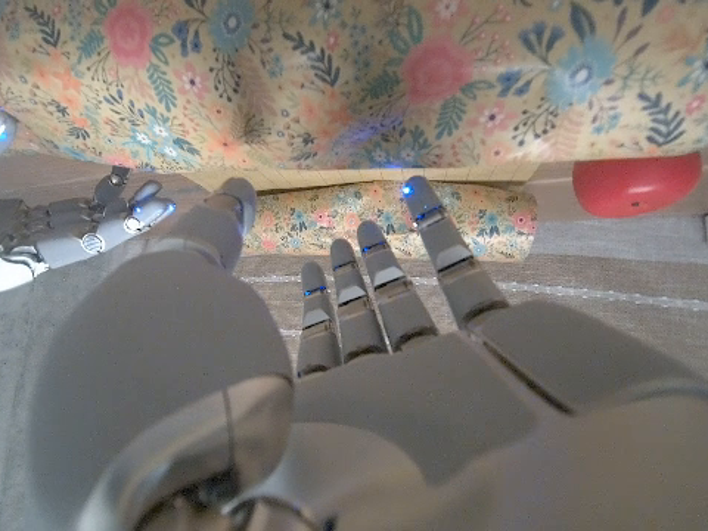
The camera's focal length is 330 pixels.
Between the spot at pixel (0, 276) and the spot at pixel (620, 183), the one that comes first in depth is the spot at pixel (0, 276).
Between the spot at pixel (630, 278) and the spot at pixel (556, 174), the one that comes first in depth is the spot at pixel (556, 174).
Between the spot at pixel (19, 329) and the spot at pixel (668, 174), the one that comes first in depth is the spot at pixel (668, 174).
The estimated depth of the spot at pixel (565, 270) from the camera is 23 inches.
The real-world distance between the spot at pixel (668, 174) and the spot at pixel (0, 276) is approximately 20 inches.
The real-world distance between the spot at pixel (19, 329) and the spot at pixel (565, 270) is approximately 44 inches.
